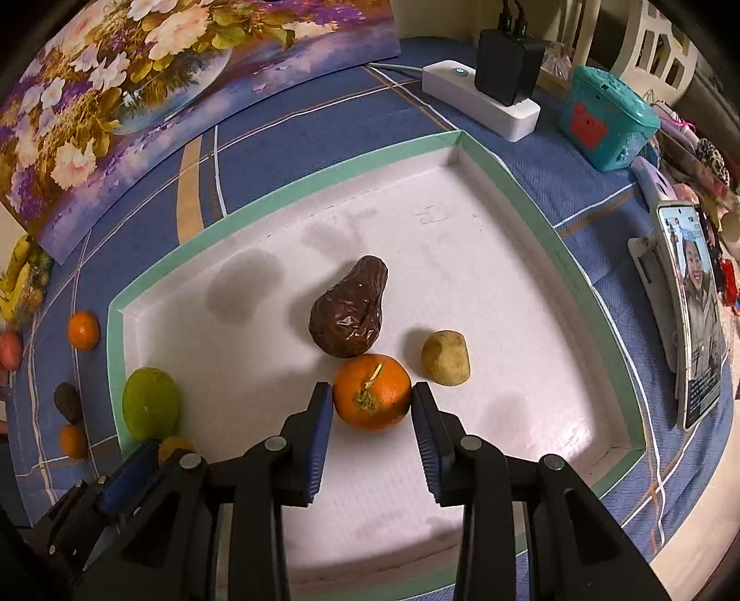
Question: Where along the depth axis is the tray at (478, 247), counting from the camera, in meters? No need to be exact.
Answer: Somewhere near 0.16m.

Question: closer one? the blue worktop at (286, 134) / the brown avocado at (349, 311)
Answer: That's the brown avocado.

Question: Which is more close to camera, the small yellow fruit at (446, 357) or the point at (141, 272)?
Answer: The small yellow fruit at (446, 357) is closest.

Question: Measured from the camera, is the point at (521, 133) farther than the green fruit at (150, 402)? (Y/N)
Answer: Y.

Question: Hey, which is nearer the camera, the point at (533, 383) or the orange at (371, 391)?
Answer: the orange at (371, 391)

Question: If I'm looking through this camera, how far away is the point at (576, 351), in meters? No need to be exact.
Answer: I'd say 0.13m.

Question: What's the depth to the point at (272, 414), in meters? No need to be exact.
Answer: That's 0.14m.

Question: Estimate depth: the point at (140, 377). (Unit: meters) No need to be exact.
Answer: Around 0.12m.

